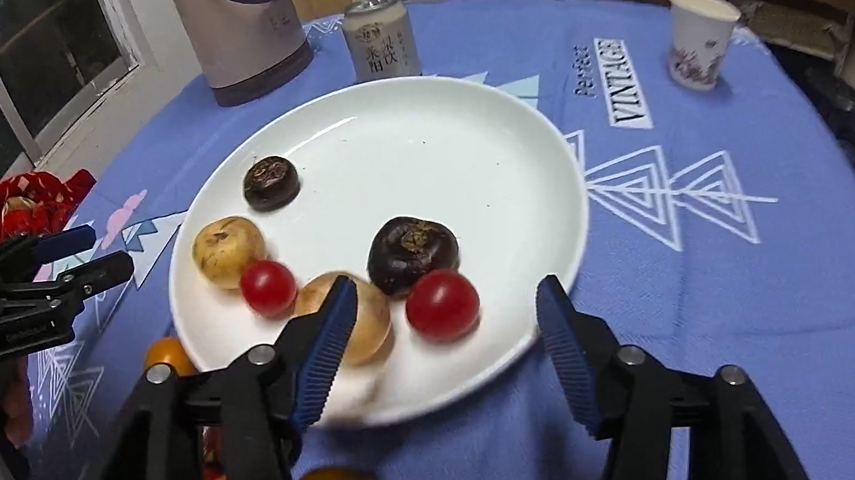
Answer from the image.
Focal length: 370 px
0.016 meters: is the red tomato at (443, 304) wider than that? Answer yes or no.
yes

